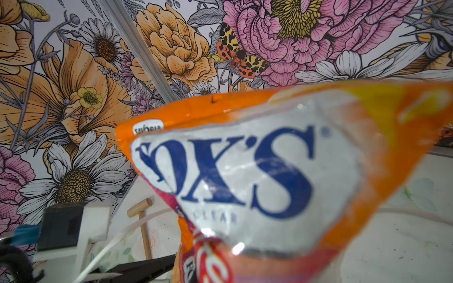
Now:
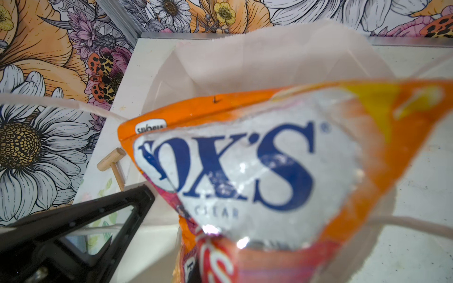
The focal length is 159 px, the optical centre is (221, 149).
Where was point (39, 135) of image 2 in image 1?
[91, 180]
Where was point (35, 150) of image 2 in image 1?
[84, 192]
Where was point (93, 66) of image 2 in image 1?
hidden
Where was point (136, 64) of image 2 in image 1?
hidden
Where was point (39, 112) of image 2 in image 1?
[96, 162]
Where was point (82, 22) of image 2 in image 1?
[142, 100]
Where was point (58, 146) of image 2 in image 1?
[100, 189]
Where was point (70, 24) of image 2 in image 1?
[135, 102]
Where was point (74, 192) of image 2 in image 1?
hidden
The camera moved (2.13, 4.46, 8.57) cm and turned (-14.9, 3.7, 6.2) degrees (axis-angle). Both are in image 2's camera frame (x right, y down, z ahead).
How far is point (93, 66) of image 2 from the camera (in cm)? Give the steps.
In image 1: hidden, so can't triangulate
Depth by eye ≈ 49.4 cm
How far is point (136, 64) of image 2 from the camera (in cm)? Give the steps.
In image 1: hidden, so can't triangulate
Depth by eye ≈ 52.9 cm
